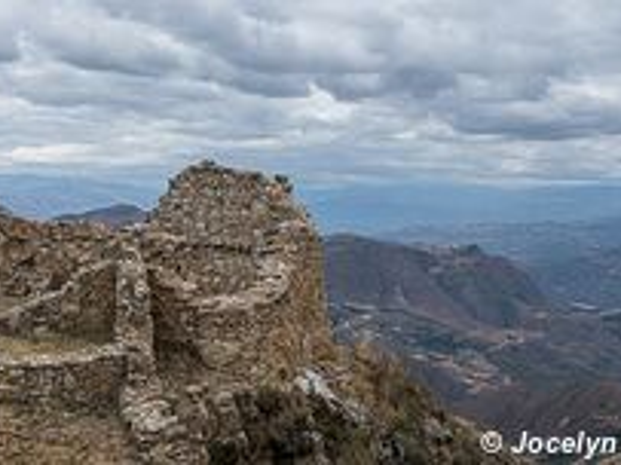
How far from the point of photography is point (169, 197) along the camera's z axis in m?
32.6

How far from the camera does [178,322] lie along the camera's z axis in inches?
1070

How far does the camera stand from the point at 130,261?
27.8 metres

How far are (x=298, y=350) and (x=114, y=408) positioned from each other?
6068 millimetres

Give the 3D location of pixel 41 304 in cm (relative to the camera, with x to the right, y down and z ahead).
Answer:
(-435, 117, 2766)

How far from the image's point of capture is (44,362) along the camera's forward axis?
2322cm

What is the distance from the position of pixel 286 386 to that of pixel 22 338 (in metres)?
4.25

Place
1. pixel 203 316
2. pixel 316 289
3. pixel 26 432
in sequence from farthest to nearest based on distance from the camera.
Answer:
pixel 316 289 > pixel 203 316 > pixel 26 432

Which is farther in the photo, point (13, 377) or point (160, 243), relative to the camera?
point (160, 243)

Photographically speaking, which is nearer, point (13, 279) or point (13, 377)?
point (13, 377)

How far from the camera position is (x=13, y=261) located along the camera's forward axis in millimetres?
32336

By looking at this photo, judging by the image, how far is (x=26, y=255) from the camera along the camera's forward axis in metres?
32.2

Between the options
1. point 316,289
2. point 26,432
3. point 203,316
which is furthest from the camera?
point 316,289

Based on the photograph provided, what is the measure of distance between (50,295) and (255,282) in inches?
137

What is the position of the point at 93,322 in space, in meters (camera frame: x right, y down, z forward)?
(-3.52, 1.47, 27.83)

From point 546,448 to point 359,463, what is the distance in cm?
389

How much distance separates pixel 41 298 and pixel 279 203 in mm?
5580

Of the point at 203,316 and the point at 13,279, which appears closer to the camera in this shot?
the point at 203,316

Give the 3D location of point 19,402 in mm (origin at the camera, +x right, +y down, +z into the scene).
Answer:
(-3907, 2298, 22960)

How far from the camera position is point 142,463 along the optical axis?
838 inches

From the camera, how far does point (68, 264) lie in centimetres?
3178

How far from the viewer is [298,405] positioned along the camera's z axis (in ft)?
88.1

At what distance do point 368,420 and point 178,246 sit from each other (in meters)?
4.61
